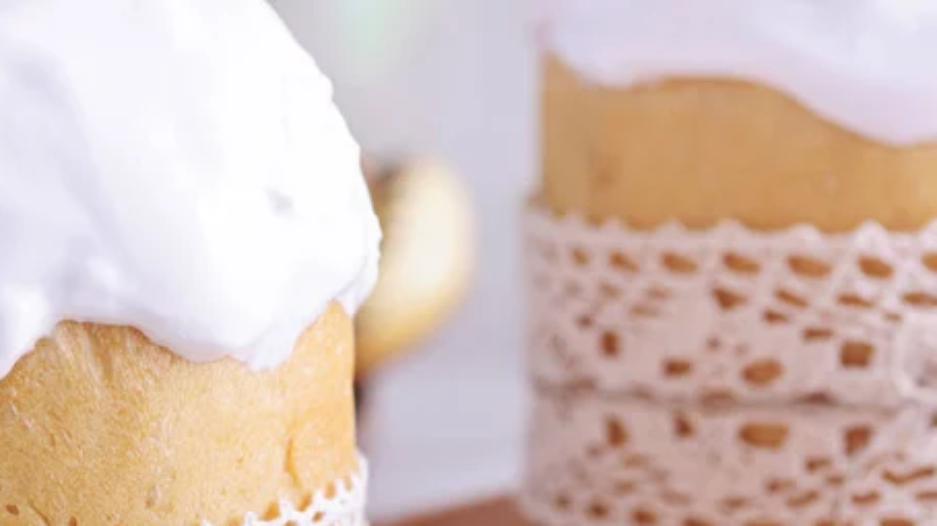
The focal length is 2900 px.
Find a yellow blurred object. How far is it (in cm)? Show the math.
Location: (415, 258)
Opposite edges: (366, 374), (438, 161)
Apparent span = sqrt((438 - 366)**2 + (374 - 161)**2) = 225 px
Physical span ~ 4.0 cm
Depth = focal length * physical span / apparent span = 2900 * 4.0 / 225 = 51.6 cm
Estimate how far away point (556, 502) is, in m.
0.39
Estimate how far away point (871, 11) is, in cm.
35.9
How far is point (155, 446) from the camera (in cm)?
31.2
